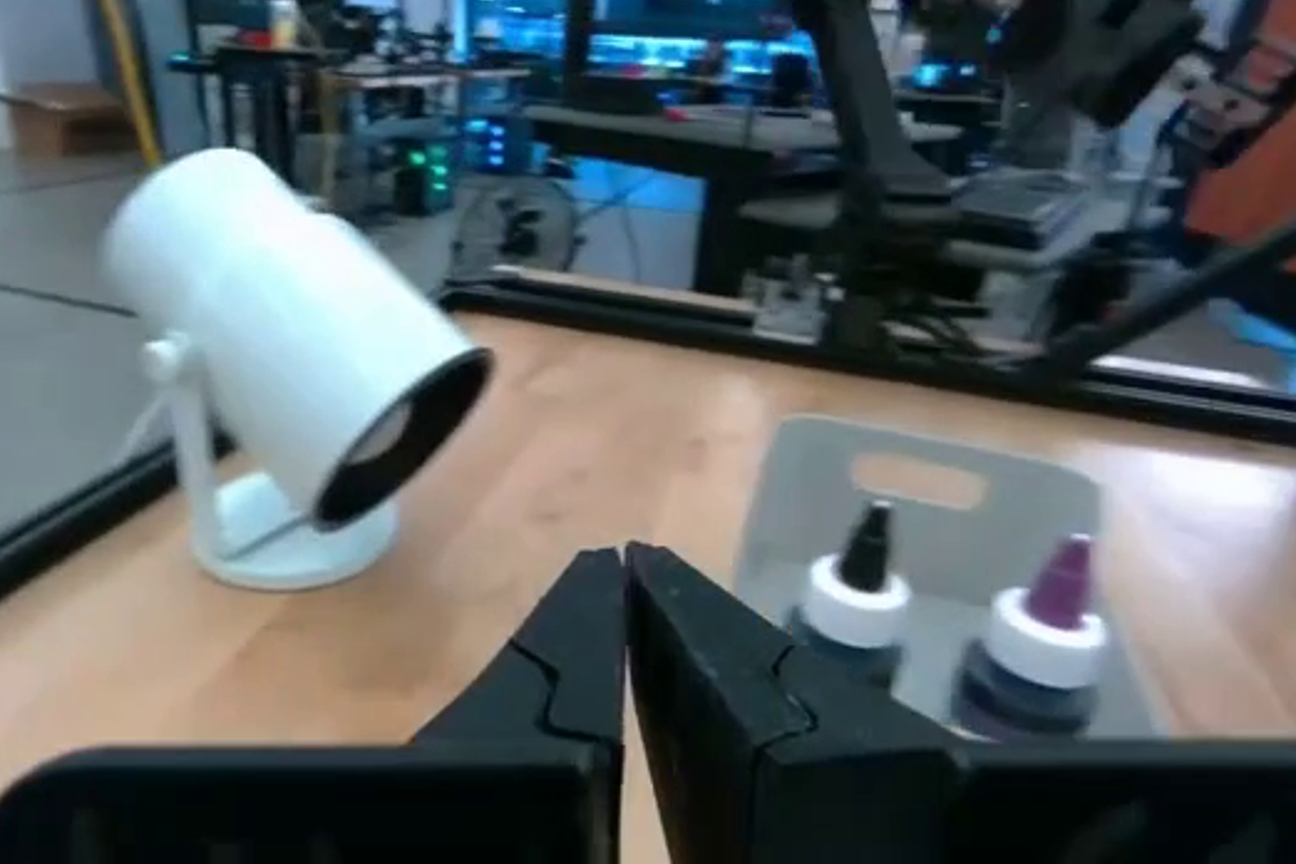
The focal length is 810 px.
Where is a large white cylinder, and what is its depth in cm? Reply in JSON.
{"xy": [348, 378], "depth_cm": 31.8}
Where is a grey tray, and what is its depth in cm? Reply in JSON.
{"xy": [972, 542], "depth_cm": 38.3}
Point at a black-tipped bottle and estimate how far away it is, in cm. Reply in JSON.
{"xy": [850, 614], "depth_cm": 22.9}
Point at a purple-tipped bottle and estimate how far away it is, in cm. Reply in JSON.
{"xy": [1034, 664], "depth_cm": 22.1}
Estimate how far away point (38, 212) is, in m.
4.465
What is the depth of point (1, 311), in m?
3.033
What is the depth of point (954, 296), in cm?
91.4
